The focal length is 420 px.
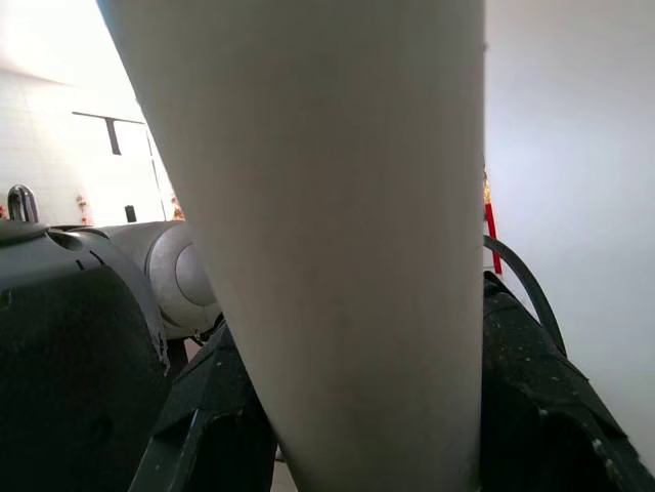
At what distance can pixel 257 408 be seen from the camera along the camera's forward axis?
62mm

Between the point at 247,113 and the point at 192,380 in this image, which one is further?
the point at 192,380

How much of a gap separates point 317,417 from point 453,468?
2.3 cm

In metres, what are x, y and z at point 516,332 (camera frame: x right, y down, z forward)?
(0.031, 0.014, 0.067)

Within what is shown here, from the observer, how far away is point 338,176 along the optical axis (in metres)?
0.050

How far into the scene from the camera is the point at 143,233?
225 mm

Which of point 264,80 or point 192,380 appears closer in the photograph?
point 264,80

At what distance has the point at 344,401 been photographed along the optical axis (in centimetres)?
5.4

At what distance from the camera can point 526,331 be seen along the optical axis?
67 millimetres

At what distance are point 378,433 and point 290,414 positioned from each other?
13mm

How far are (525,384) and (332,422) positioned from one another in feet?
0.090

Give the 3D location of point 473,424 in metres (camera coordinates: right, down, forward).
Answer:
(0.022, 0.027, 0.061)

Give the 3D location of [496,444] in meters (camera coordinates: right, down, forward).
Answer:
(0.026, 0.030, 0.062)

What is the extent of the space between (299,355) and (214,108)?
0.032m

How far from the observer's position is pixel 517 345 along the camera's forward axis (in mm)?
65

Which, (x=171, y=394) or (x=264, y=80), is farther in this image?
(x=171, y=394)

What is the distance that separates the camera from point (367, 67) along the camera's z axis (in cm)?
4.6

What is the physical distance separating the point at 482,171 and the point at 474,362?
26 mm

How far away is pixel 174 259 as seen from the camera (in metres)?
0.222

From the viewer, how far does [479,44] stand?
0.051m
